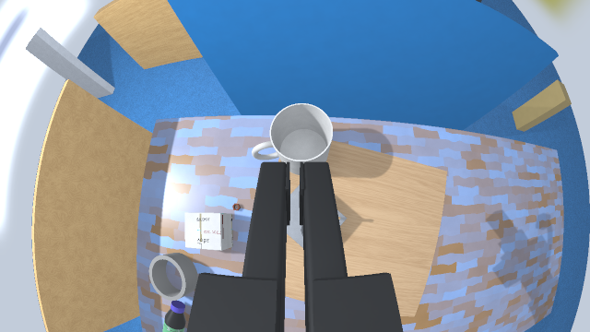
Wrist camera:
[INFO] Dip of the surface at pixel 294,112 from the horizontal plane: 90 degrees
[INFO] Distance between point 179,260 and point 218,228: 121 mm
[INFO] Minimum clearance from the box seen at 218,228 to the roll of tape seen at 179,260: 41 mm
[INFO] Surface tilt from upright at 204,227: 90 degrees
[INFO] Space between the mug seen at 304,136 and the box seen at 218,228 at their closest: 108 mm
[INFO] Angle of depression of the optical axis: 76 degrees
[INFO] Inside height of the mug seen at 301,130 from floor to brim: 95 mm
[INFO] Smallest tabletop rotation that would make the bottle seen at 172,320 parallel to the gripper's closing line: 72 degrees
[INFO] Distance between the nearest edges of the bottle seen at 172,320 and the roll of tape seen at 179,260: 12 mm
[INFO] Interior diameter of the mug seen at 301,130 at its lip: 88 mm
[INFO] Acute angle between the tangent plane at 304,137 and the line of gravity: 90 degrees
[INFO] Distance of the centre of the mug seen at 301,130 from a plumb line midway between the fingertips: 105 mm
